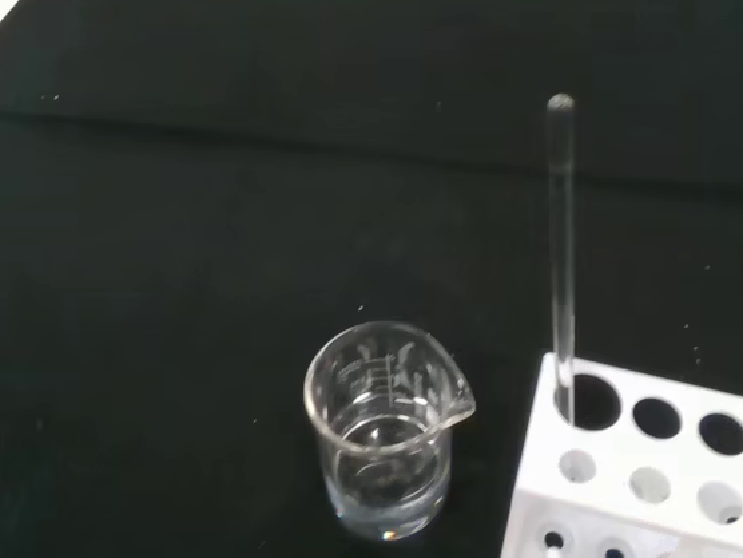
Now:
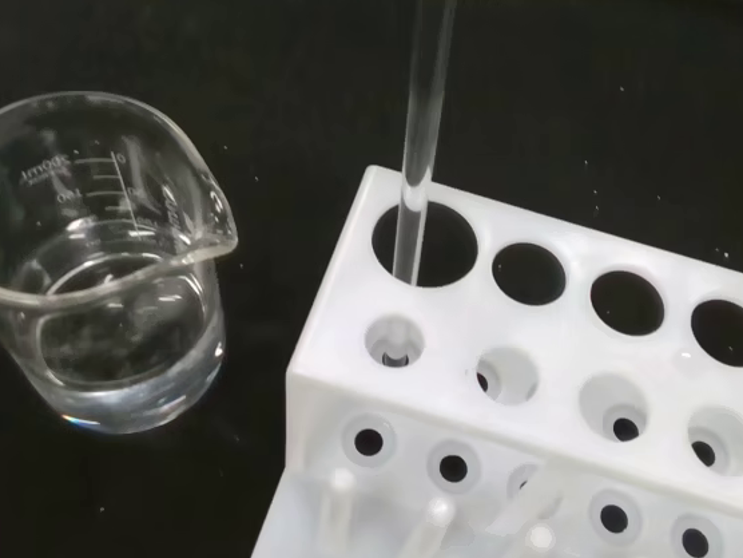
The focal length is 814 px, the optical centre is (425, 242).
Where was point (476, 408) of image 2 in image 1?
[632, 507]
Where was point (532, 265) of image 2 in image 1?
[657, 412]
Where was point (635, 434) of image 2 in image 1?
[736, 519]
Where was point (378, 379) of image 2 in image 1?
[570, 490]
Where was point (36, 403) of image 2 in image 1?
[334, 520]
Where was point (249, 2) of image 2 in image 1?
[429, 227]
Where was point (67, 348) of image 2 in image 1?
[381, 480]
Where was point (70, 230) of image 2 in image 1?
[358, 400]
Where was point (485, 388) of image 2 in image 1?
[636, 494]
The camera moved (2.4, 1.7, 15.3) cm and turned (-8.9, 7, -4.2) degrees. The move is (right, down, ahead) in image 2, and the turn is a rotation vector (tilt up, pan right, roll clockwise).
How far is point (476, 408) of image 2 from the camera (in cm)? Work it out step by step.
Same point in image 1: (632, 507)
Lens distortion: small
With the camera's turn undone = (632, 507) rotated by (8.9, -7, 4.2) degrees = (509, 379)
Parallax in x = 509 − 476 = 33 px
Pixels from centre = 509 − 425 = 84 px
Depth = (focal length × move right − pixels from centre × move ahead) ÷ parallax = (814 × 2.4 − 84 × 15.3) ÷ 33 = (1953.6 − 1285.2) ÷ 33 = 668.4 ÷ 33 = 20.3 cm
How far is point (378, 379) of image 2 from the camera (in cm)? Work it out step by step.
Same point in image 1: (570, 490)
Lens distortion: small
With the camera's turn undone = (570, 490) rotated by (8.9, -7, 4.2) degrees = (453, 361)
Parallax in x = 453 − 378 = 75 px
Pixels from centre = 453 − 425 = 28 px
Depth = (focal length × move right − pixels from centre × move ahead) ÷ parallax = (814 × 2.4 − 28 × 15.3) ÷ 75 = (1953.6 − 428.4) ÷ 75 = 1525.2 ÷ 75 = 20.3 cm
